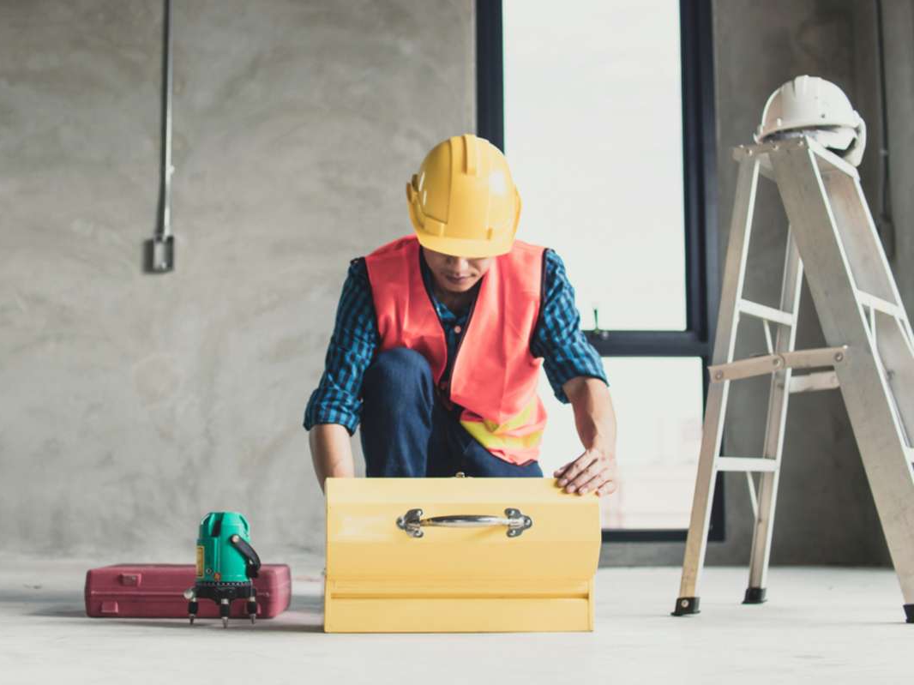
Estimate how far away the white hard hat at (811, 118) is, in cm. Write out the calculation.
Edges: (762, 110), (867, 137)
Physical span ≈ 23.9 cm
Span in the image = √((867 - 762)² + (137 - 110)²) = 108 px
Focal length ≈ 1100 px
Distance = focal length × physical span / span in the image = 1100 × 23.9 / 108 = 243.4 cm
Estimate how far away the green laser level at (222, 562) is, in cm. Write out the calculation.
Edges: (231, 511), (224, 627)
Physical span ≈ 21.1 cm
Span in the image = √((231 - 224)² + (627 - 511)²) = 116 px
Distance = focal length × physical span / span in the image = 1100 × 21.1 / 116 = 200.1 cm
